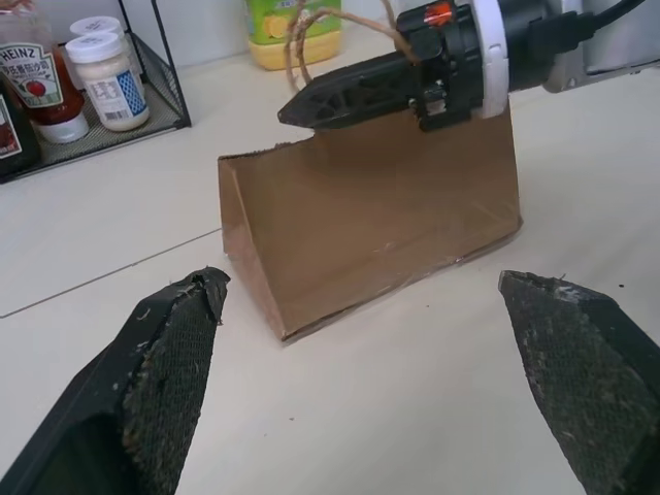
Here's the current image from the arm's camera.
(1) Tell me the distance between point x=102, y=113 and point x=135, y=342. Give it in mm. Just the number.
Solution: 505
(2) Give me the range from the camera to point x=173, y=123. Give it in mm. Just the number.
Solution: 498
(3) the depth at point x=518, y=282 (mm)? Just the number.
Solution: 95
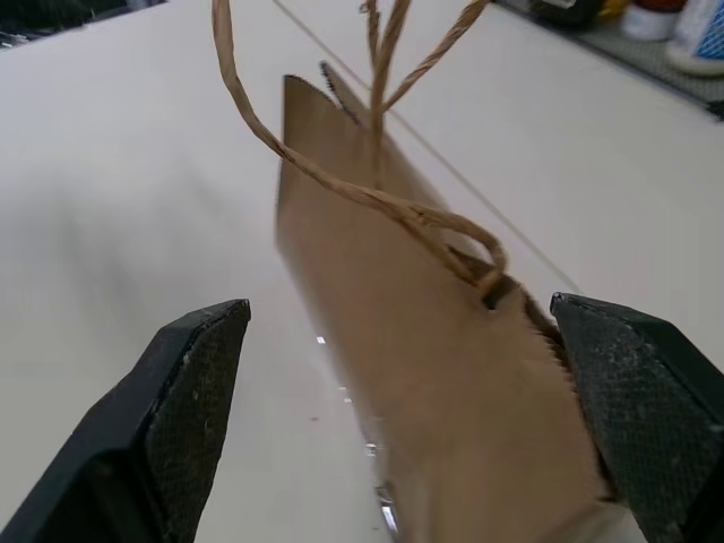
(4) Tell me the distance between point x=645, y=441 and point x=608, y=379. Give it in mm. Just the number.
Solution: 13
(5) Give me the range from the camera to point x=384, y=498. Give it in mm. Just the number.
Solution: 200
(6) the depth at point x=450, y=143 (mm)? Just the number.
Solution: 356
